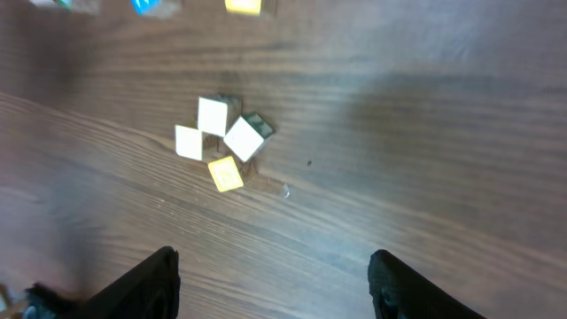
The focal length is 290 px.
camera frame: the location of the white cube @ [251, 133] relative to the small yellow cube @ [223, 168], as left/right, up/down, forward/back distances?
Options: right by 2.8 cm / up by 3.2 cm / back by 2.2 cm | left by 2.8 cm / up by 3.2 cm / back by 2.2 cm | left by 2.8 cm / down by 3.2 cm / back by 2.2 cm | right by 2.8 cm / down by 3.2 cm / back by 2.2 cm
right by 2.8 cm / up by 3.2 cm / back by 2.2 cm
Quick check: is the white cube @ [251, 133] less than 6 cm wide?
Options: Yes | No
Yes
